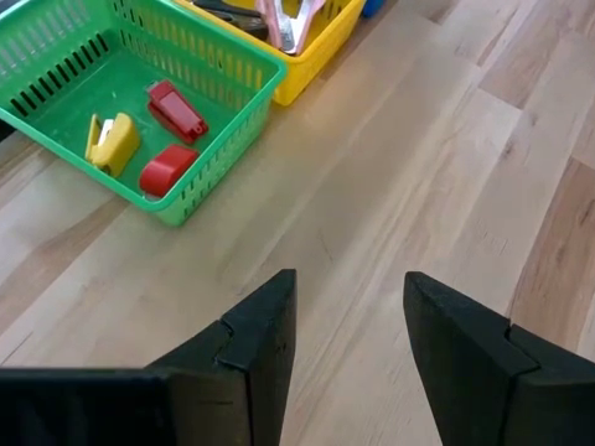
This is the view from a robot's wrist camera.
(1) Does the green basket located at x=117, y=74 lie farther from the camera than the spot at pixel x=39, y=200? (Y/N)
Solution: Y
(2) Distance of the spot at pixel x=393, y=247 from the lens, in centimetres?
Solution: 24.4 centimetres
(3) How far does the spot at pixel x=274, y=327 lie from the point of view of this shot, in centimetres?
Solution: 7.4 centimetres
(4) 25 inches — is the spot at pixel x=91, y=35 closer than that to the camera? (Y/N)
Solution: Y
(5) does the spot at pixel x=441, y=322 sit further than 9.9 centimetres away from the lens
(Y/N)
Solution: N
